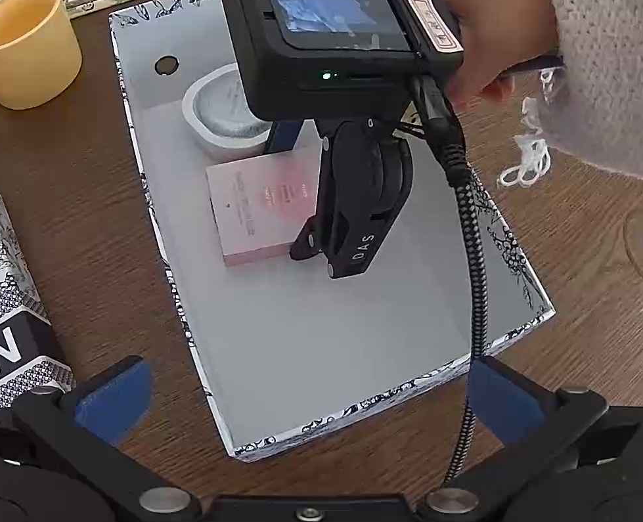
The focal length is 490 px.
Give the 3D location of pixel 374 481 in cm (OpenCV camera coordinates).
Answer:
(3.2, 13.1, 27.1)

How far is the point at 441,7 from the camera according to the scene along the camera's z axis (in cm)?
16.1

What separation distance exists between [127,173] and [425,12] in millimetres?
265

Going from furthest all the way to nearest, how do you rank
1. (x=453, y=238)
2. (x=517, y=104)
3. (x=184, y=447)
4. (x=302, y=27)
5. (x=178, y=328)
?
1. (x=517, y=104)
2. (x=453, y=238)
3. (x=178, y=328)
4. (x=184, y=447)
5. (x=302, y=27)

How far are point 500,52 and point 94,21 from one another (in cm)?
42.7

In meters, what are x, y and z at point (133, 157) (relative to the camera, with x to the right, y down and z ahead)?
(-0.144, -0.078, 0.353)

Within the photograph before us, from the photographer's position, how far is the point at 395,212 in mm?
206

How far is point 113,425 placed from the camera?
111mm

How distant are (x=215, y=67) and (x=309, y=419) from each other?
0.27 meters

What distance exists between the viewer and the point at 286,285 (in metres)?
0.32

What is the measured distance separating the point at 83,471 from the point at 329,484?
0.23m

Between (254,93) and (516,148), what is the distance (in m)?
0.31

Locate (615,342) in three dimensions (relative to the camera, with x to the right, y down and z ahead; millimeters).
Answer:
(221, 63, 319)

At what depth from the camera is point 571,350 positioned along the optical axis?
0.32 m

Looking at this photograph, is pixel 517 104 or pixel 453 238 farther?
pixel 517 104

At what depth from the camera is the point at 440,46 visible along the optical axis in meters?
0.15

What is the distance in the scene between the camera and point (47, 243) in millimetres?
316

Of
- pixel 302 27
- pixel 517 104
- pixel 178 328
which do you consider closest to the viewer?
pixel 302 27

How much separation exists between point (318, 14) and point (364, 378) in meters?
0.21

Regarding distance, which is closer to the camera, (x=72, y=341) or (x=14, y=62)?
(x=72, y=341)

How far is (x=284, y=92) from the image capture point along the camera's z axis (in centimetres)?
15.0

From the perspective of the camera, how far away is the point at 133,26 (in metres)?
0.29

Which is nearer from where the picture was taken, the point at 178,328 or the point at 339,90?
the point at 339,90
